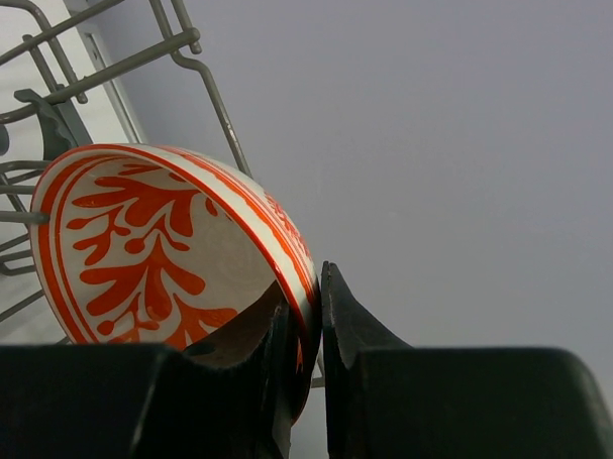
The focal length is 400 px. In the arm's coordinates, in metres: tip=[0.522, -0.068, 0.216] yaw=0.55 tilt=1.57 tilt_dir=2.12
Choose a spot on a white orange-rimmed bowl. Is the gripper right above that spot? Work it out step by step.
White orange-rimmed bowl: at (163, 241)
Spot straight below the gripper: (187, 306)
Error right in the image ≈ -0.022 m
Error up in the image ≈ 0.020 m
Image right, in the arm's axes = (cos(yaw), sin(yaw)) = (cos(0.55), sin(0.55)) = (0.853, 0.523)
Image up, in the arm's axes = (-sin(yaw), cos(yaw)) = (-0.523, 0.853)
Move = error right × image right + error up × image up = -0.022 × (0.853, 0.523) + 0.020 × (-0.523, 0.853) = (-0.029, 0.006) m
Goal = tip + move = (0.522, -0.068) + (-0.029, 0.006) = (0.493, -0.062) m
Distance to move = √((-0.029)² + 0.006²) = 0.030 m
Lined up (within 0.02 m)? 0.030 ≥ 0.02, so no
